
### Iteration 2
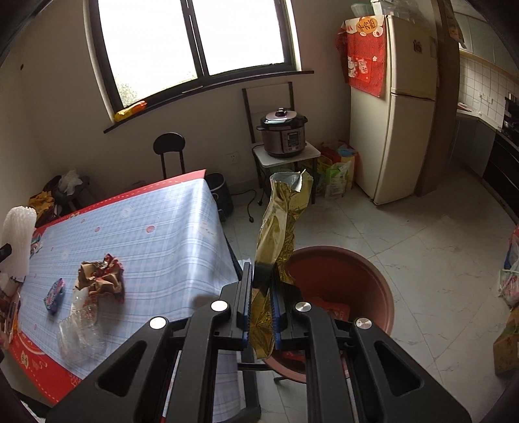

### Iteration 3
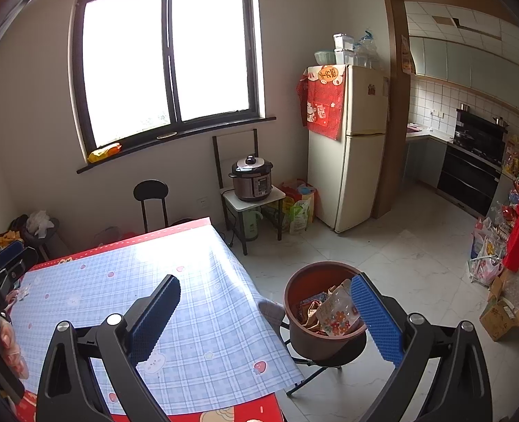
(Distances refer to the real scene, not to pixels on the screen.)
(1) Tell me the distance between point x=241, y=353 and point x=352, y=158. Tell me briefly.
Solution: Estimated: 56 in.
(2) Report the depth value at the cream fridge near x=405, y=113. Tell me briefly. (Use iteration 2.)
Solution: About 33 in.
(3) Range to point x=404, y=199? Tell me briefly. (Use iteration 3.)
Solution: I'd estimate 85 in.
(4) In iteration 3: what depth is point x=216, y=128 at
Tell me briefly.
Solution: 57 in.
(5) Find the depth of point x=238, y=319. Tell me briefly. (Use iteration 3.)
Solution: 17 in.
